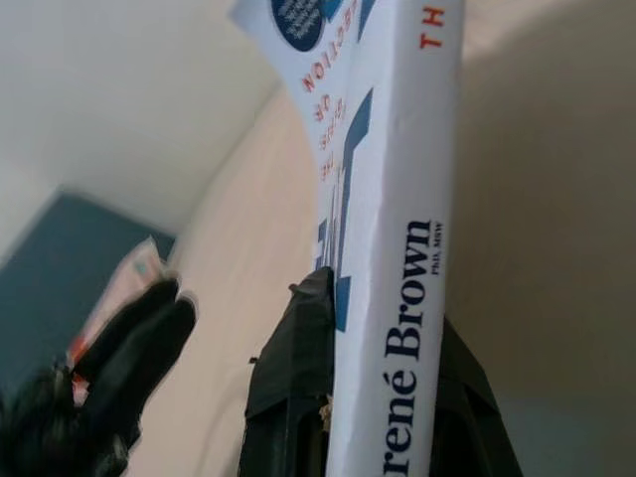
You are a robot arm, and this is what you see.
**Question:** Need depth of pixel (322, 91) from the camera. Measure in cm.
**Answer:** 15.8

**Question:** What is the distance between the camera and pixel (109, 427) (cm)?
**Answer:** 19.9

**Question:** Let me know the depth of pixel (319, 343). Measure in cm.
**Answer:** 6.8

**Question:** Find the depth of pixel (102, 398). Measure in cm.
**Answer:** 19.7

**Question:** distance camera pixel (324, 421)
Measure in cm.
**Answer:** 6.2

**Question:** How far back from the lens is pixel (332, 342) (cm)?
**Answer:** 6.8

